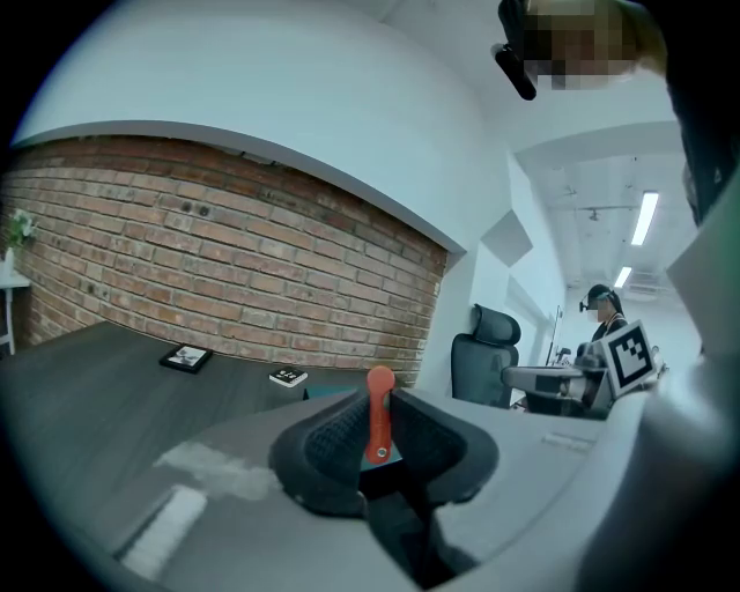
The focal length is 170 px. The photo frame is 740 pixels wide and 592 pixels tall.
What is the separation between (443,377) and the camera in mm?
736

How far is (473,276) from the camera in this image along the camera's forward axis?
0.73 metres

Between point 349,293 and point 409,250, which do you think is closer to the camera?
point 349,293

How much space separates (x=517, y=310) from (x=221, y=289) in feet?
7.06

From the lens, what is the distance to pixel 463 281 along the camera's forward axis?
77.2 cm

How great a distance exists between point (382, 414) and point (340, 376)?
0.55 m

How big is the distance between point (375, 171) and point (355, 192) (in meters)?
0.10

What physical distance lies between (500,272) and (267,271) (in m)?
1.10

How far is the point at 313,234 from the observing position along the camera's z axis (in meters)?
0.57

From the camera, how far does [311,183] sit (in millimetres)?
542

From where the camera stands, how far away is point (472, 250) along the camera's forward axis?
0.76 meters

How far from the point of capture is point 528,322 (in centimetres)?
170.2

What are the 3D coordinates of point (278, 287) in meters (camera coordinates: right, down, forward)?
(-0.313, -0.039, 0.531)

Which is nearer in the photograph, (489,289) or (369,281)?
(369,281)

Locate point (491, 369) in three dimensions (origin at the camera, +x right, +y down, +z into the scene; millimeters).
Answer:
(537, 319, 671)

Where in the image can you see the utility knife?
[376,430]

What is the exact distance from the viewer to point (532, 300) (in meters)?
1.27
